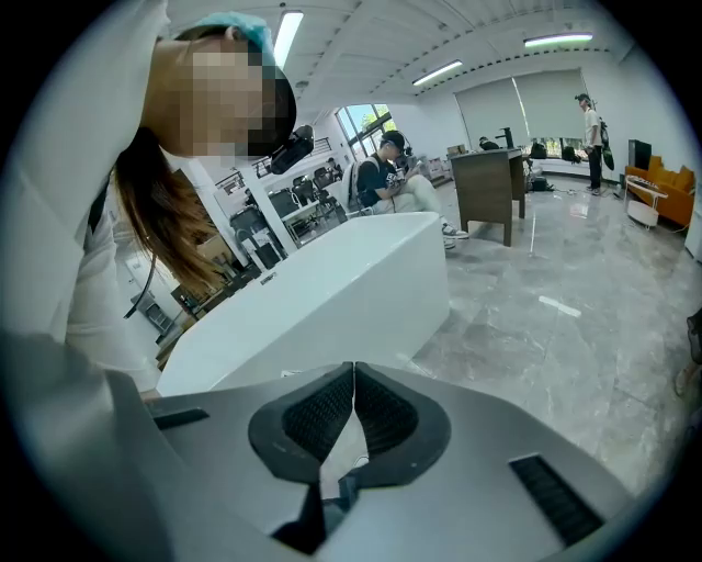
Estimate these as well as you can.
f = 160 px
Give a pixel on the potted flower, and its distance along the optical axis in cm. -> The camera can't see the potted flower from here.
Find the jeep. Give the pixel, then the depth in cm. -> I can't tell, because I don't see any jeep.
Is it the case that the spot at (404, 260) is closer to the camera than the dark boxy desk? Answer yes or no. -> Yes.
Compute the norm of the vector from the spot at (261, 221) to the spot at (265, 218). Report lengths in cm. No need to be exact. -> approx 15 centimetres
